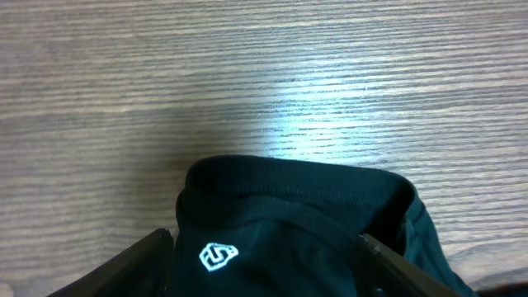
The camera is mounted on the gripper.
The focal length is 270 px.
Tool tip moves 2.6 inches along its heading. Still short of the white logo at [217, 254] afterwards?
no

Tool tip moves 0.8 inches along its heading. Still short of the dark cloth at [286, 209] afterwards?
yes

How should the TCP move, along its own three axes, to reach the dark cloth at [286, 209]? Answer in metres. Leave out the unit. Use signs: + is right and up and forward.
[+0.012, -0.021, +0.044]

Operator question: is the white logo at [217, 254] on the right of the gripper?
no

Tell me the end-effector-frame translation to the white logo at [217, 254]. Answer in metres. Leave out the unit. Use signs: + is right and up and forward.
[-0.023, -0.035, +0.027]

